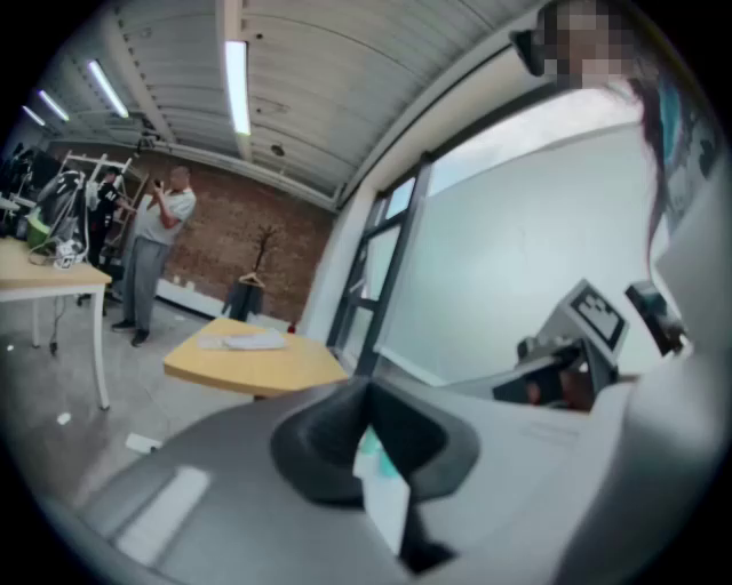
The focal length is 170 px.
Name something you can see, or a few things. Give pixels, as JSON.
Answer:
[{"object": "person", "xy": [150, 257]}]

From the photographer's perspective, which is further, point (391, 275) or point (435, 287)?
point (391, 275)

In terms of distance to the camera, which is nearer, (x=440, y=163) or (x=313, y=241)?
(x=440, y=163)

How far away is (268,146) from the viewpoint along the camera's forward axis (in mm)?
2033

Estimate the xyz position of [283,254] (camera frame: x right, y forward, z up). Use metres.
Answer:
(-1.473, 2.787, 0.673)

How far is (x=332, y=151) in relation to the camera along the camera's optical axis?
2.001m

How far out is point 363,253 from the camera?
2115mm

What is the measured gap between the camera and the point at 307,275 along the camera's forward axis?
2987mm

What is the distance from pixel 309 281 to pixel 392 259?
2121mm

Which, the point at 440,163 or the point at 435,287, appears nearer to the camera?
the point at 435,287

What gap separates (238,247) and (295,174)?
1676 mm

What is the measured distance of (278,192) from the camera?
266.8 cm

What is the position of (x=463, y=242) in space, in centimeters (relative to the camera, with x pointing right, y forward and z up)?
(55.0, 89.4, 28.8)

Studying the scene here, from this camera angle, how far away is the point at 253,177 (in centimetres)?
236.0

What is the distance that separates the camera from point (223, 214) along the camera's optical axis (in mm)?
2288

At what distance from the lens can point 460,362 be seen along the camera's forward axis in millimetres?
718

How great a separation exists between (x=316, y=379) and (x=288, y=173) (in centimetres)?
355.2

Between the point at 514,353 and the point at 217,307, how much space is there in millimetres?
3568
